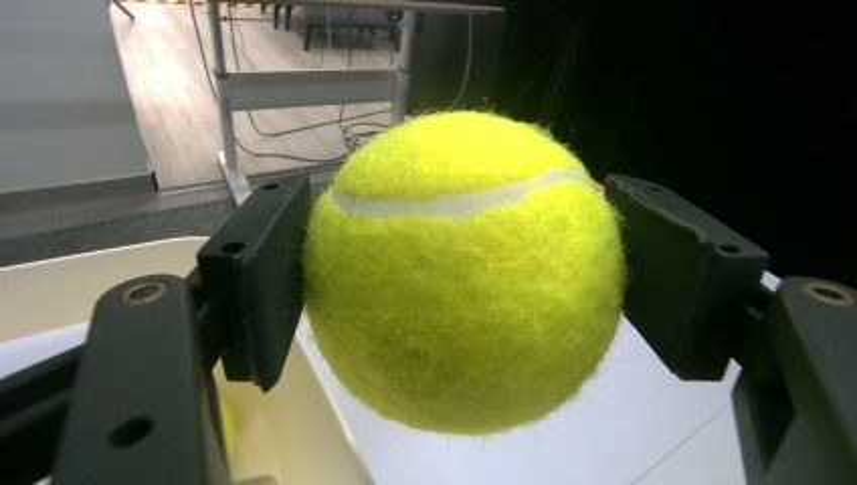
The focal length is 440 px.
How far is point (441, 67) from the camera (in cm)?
203.8
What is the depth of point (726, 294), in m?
0.07
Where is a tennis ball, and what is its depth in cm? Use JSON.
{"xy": [465, 259], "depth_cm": 5.8}
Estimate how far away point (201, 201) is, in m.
1.61
